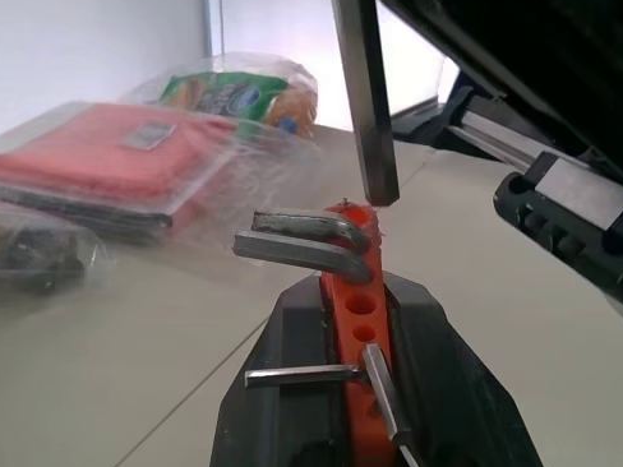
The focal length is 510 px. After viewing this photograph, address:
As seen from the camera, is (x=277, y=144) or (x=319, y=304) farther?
(x=277, y=144)

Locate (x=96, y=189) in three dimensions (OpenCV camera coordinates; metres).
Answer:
(-0.196, -0.040, 0.455)

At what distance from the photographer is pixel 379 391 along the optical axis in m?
0.063

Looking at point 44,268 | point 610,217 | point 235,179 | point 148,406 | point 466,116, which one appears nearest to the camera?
point 610,217

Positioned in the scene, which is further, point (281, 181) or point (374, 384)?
point (281, 181)

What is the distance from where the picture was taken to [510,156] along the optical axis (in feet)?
0.346

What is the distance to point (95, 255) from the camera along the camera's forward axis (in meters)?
0.431

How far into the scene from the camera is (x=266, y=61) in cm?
77.8

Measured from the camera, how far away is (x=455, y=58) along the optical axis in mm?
75

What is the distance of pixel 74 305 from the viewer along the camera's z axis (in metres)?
0.378

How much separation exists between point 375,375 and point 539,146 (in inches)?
2.35

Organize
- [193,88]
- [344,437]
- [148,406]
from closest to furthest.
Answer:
[344,437] < [148,406] < [193,88]

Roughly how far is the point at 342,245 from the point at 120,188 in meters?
0.414

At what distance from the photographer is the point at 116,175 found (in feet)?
1.505

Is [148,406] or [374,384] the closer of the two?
[374,384]

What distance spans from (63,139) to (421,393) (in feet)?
1.781

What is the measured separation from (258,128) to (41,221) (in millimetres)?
269

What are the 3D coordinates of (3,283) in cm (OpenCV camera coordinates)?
(-22.8, 3.7, 36.4)

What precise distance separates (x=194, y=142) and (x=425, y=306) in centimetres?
47.8

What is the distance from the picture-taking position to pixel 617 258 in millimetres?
80

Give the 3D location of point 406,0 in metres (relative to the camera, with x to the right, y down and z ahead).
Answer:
(0.013, -0.031, 0.068)

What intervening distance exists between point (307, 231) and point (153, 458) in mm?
236

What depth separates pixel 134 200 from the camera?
17.67 inches
